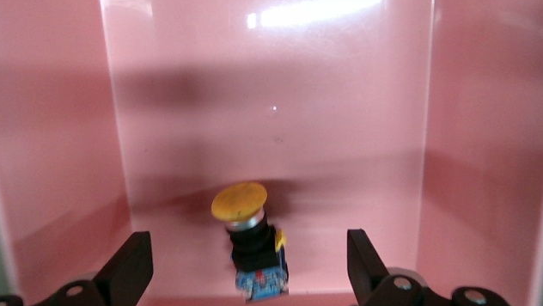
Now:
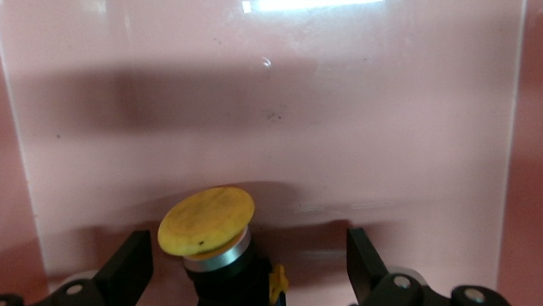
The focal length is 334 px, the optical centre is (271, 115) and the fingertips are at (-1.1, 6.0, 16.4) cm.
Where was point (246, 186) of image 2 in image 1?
[261, 182]
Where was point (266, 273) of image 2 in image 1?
[273, 235]
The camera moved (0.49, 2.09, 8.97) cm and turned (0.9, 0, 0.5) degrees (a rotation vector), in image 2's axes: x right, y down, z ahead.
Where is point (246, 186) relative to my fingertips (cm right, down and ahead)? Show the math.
Match in image 1: (261, 182)
Lens distortion: small
Without the rotation = (261, 182) rotated by (-0.9, 0, -0.5) degrees = (262, 188)
Shift in x = 262 - 246 = 16 px
Pixels from centre = 262 - 271 = -9 px
Depth = (focal length · move right - pixels from centre · move ahead) / shift = (334 · 0.49 - (-9) · 8.97) / 16 = (163.66 - (-80.73)) / 16 = 244.39 / 16 = 15.3 cm
Right of the camera = (x - centre x) · depth / focal length = (246 - 271) · 15.3 / 334 = -1.1 cm
Down from the camera = (y - centre y) · depth / focal length = (186 - 115) · 15.3 / 334 = 3.3 cm
Offset = (right, down, depth) - fingertips = (-1.1, 3.3, 15.3) - (-1.1, 6.0, 16.4) = (0.0, -2.7, -1.1) cm
Between the fingers? no
